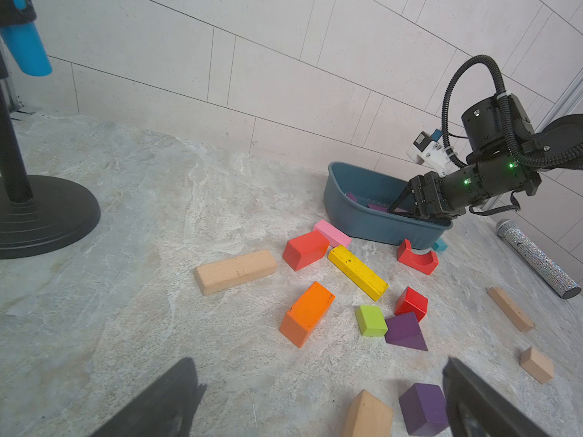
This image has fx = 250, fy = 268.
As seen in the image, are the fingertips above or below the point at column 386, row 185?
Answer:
below
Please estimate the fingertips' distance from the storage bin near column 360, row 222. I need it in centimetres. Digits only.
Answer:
36.6
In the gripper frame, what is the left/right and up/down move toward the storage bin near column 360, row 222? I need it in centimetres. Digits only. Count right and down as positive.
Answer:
6.7, 12.4
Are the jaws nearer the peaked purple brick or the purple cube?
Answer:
purple cube
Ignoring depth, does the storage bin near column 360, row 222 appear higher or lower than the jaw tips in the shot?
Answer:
higher
